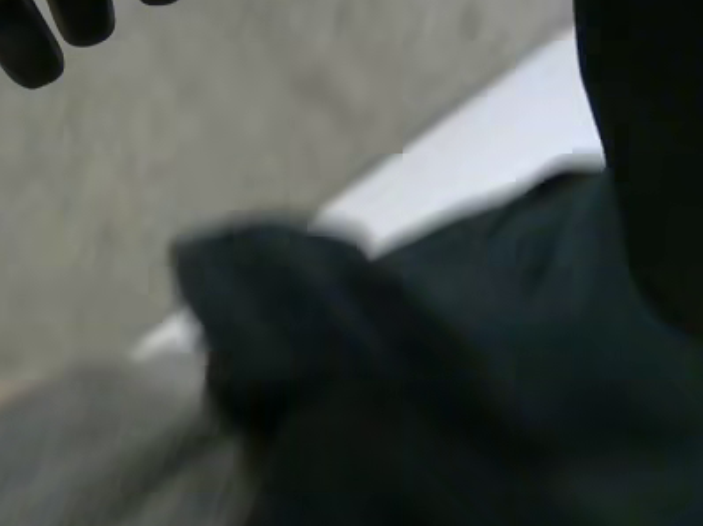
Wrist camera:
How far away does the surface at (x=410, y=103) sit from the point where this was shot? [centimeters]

69.9

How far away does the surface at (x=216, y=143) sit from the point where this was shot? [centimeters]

63.0

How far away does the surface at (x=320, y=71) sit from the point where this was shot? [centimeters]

65.5

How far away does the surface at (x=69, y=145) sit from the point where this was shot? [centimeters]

57.8

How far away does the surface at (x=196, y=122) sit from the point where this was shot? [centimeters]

61.8

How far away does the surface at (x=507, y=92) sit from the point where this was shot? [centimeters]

67.9

